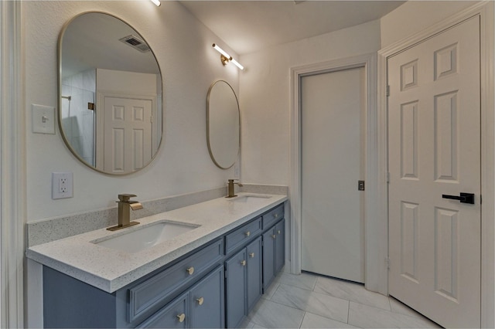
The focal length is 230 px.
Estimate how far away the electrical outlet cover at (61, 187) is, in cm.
110.1
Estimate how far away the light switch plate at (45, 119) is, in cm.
103.8
